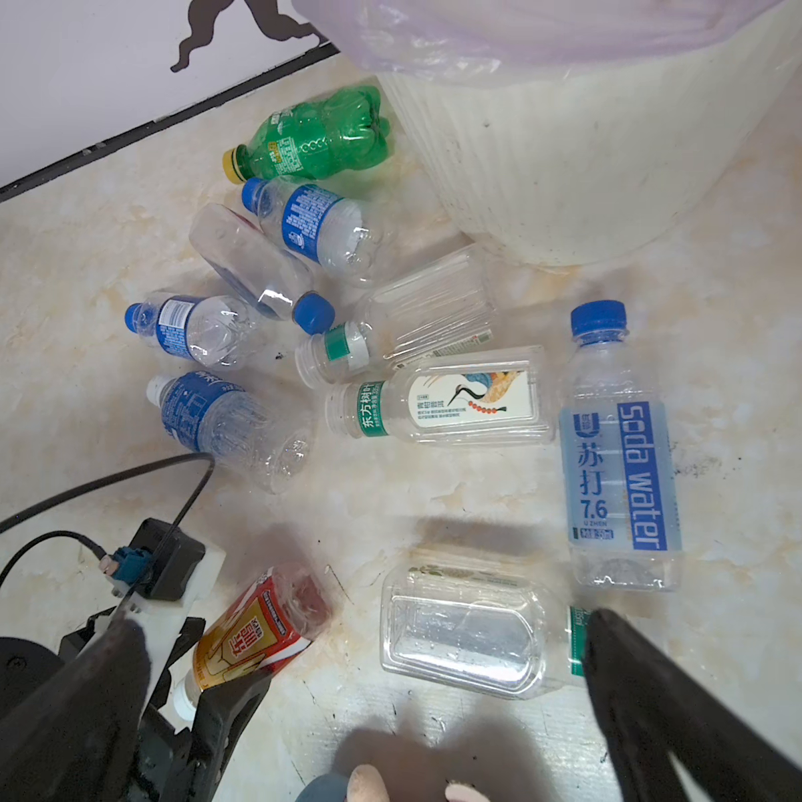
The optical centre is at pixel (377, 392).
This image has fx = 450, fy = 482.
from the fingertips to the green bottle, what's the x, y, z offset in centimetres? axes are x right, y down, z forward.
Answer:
(-3.0, -24.5, 28.7)
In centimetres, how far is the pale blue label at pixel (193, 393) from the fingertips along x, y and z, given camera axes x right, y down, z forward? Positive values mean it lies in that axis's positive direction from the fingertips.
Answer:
(-14.1, -4.0, 28.0)
